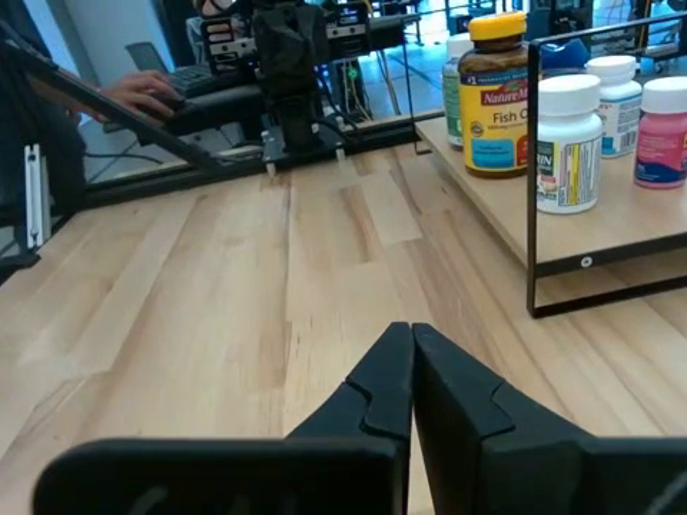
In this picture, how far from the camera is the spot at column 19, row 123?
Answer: Approximately 0.663 meters
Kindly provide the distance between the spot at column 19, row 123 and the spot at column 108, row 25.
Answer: Approximately 3.905 meters
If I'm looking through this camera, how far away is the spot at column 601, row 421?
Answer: Approximately 0.242 meters
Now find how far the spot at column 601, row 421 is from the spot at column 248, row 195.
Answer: Approximately 0.524 meters
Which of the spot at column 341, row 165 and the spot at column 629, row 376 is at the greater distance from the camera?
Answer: The spot at column 341, row 165
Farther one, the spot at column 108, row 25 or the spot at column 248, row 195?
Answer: The spot at column 108, row 25
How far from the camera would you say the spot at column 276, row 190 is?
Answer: Approximately 0.651 meters
